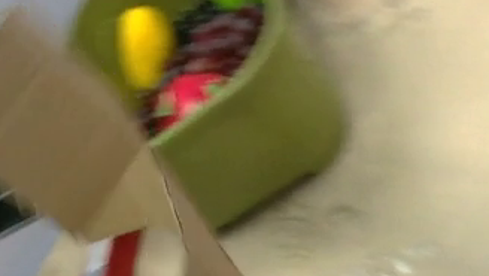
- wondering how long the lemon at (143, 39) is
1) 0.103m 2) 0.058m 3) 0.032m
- 1
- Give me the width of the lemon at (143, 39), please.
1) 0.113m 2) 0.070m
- 2
